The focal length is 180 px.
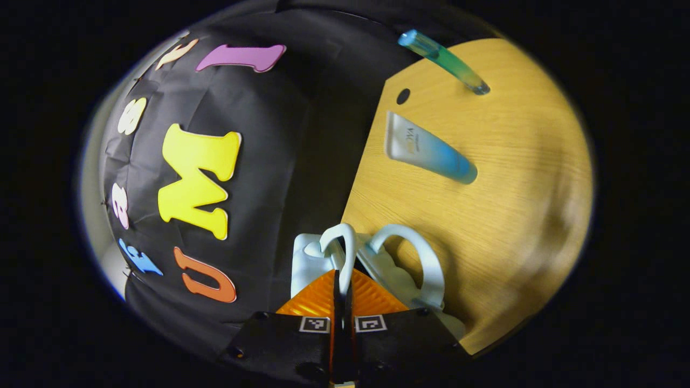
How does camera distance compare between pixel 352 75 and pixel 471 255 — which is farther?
pixel 352 75

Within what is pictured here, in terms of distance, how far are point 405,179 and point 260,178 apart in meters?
0.34

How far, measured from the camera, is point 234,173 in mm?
375

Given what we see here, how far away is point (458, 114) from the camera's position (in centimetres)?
20.8

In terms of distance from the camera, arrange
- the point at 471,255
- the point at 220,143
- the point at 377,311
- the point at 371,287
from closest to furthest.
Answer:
1. the point at 377,311
2. the point at 371,287
3. the point at 471,255
4. the point at 220,143

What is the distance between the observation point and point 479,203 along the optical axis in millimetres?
166

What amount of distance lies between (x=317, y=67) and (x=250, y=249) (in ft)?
2.10

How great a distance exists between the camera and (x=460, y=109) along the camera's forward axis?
20.4cm

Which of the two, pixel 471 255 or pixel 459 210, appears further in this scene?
pixel 459 210

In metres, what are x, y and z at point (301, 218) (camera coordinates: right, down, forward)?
(-0.119, 0.068, 0.464)

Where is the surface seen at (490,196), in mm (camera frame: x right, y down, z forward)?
(178, -1, 154)

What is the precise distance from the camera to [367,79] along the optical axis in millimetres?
417

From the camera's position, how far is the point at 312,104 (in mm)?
393

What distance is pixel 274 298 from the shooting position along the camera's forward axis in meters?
0.50

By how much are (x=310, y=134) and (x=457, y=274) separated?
0.45 meters

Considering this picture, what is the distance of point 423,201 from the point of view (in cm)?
25.8

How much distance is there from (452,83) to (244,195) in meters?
0.56

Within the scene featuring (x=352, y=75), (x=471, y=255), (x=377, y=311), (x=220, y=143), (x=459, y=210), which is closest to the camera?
(x=377, y=311)

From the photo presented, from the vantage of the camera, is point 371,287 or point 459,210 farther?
point 459,210

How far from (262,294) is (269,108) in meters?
0.69

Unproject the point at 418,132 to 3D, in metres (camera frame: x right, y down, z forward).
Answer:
(0.059, -0.059, 0.120)

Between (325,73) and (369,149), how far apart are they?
0.30 meters

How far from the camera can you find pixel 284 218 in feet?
1.47
